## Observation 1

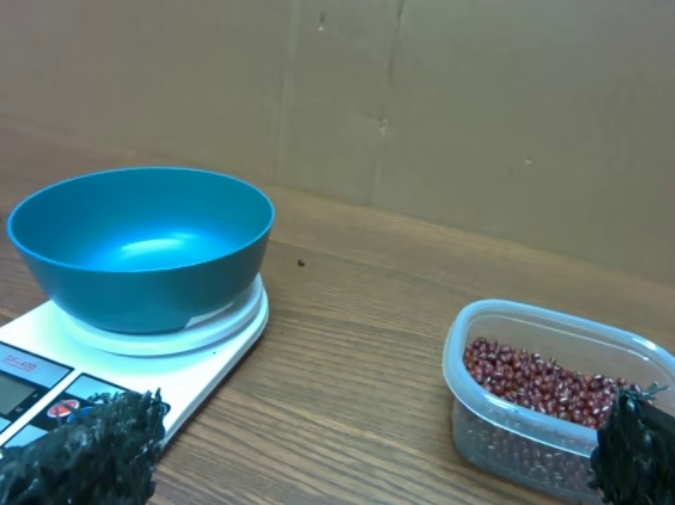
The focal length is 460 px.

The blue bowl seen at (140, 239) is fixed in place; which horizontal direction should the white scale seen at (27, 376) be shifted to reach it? Right.
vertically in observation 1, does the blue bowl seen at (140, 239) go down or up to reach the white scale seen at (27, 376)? Down.
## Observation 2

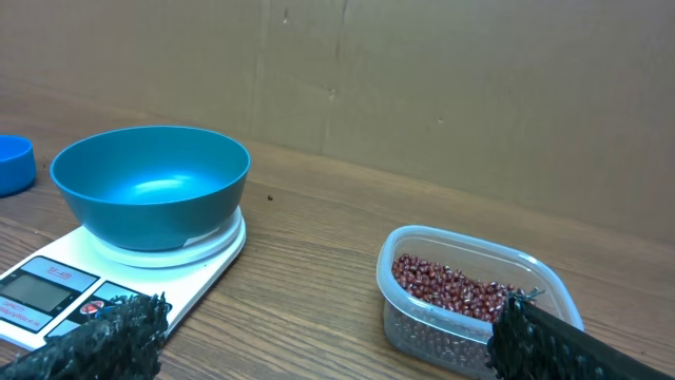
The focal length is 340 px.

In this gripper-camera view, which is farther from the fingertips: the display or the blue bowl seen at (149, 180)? The blue bowl.
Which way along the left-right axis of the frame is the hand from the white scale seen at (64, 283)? Right.
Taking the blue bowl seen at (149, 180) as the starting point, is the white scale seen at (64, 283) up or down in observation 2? Down.
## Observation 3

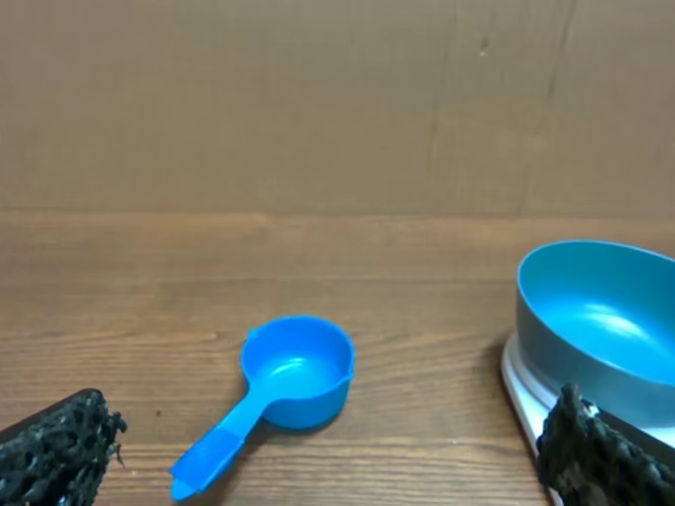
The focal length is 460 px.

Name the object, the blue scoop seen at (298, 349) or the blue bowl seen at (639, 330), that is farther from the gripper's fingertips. The blue bowl.
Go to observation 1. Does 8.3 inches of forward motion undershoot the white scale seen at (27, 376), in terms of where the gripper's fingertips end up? Nope.
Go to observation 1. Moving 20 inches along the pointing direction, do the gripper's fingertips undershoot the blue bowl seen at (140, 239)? Nope.
